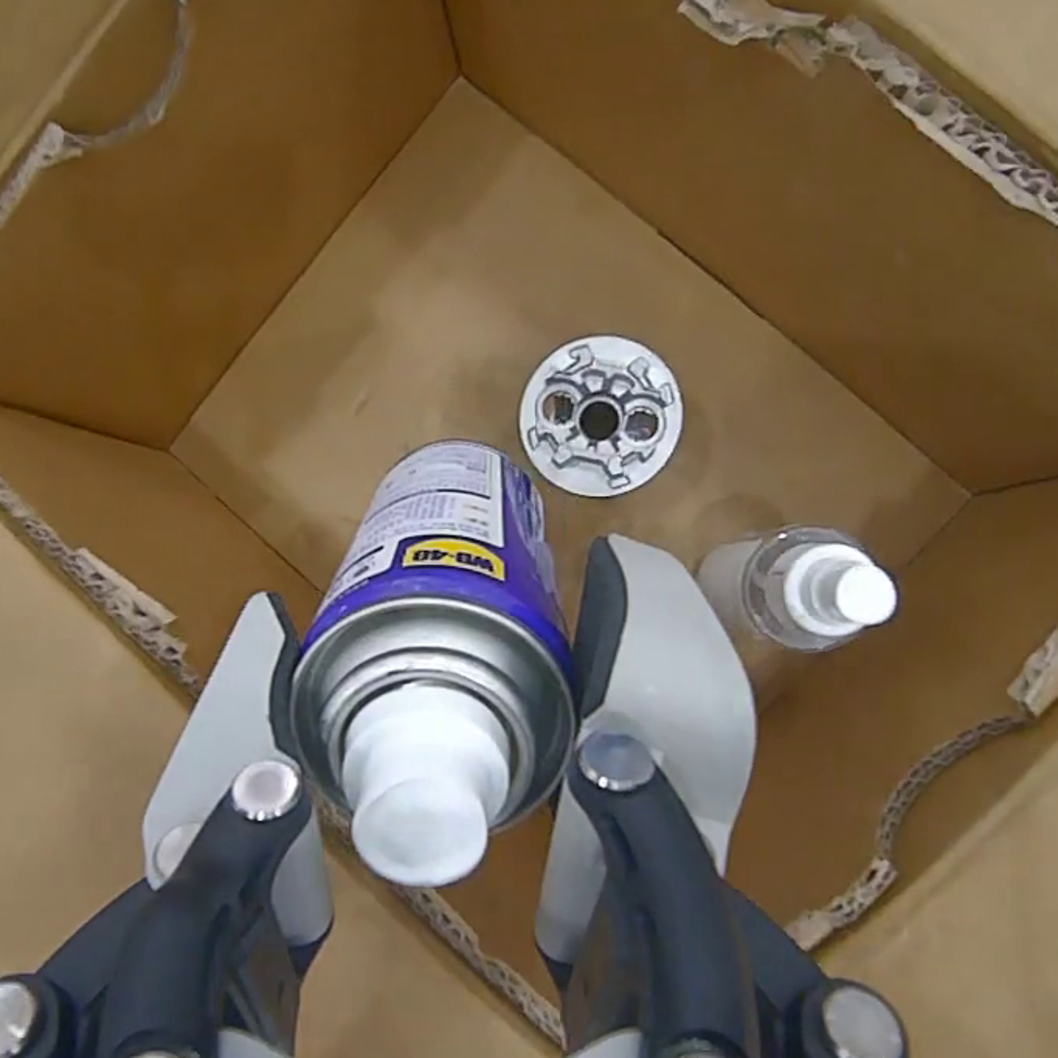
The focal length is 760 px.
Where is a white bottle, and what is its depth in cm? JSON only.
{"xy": [799, 585], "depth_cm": 20.2}
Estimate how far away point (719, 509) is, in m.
0.321
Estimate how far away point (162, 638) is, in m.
0.212
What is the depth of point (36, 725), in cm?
20.2
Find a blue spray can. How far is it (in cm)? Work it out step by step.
Location: (455, 591)
Endpoints: (292, 692), (566, 638)
Size in pixels = sqrt((566 - 292)^2 + (692 - 638)^2) = 279 px
Real size ≈ 3.9 cm
Depth = focal length * real size / size in pixels = 760 * 3.9 / 279 = 10.6 cm
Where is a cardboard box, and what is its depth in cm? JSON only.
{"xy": [1013, 131], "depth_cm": 16.4}
